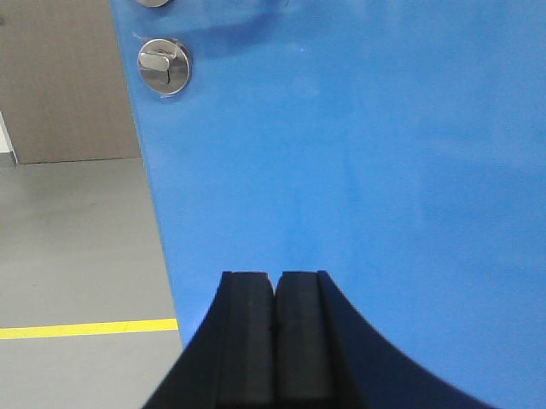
In terms of depth, which comes first from the camera: the round lock near (164, 65) or the spot at pixel (449, 253)?
Looks like the round lock near (164, 65).

i need the depth for the blue door near (358, 163)
It's 42.3cm away.

Is the distance from the camera to the spot at pixel (34, 271) smaller than the distance from the camera to the spot at pixel (398, 267)?
No.

What distance is there between the round lock near (164, 65) and the spot at pixel (449, 253)?
~35.0cm

How far does the spot at pixel (144, 138) lie from the point of view of this shot?
43.7cm from the camera.

Which is the more faraway one, the spot at pixel (165, 231) or the spot at pixel (100, 338)?
The farther one is the spot at pixel (100, 338).

Along the viewing direction, how far away is the spot at pixel (212, 129)?
Maybe 42.4cm.

Distance of the spot at pixel (165, 231) relative to the blue door near (358, 163)?
Just about 23.1cm.

